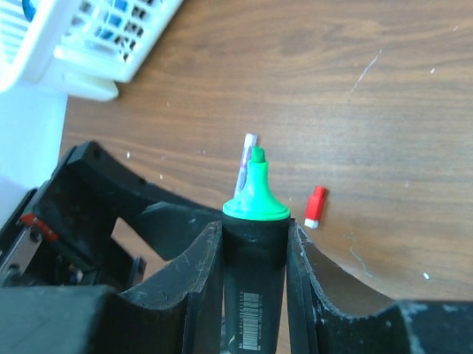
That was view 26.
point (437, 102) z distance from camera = 0.285 m
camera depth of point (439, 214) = 0.275 m
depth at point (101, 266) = 0.205 m
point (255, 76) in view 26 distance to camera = 0.409 m
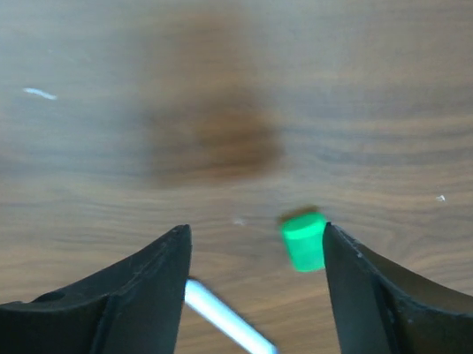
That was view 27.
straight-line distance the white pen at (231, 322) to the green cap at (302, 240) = 0.079 m
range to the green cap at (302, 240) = 0.199 m
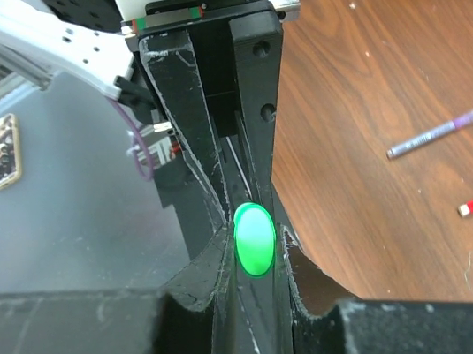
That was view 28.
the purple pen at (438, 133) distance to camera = 0.396 m
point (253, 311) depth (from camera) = 0.426 m
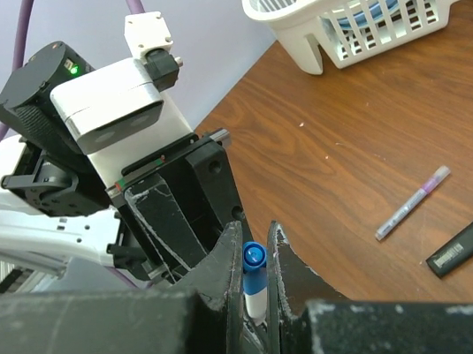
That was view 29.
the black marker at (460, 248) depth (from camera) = 0.346 m
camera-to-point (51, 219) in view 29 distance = 0.439 m
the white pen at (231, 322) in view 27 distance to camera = 0.229 m
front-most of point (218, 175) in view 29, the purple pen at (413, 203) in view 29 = point (218, 175) in view 29
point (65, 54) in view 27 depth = 0.163 m
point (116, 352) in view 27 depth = 0.067 m
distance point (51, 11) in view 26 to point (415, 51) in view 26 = 0.378 m
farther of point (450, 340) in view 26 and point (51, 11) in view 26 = point (51, 11) in view 26
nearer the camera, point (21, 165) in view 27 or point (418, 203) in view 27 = point (21, 165) in view 27
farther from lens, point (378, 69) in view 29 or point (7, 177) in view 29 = point (378, 69) in view 29
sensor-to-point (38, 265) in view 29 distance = 0.732 m
